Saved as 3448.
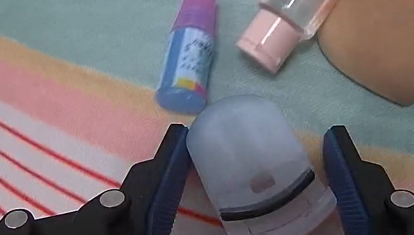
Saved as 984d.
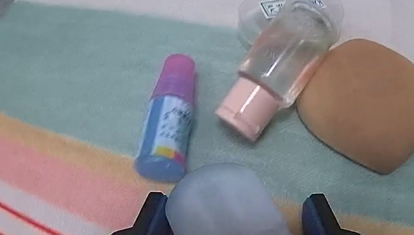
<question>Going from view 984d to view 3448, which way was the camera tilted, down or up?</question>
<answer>down</answer>
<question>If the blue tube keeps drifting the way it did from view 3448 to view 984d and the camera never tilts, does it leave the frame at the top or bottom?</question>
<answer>bottom</answer>
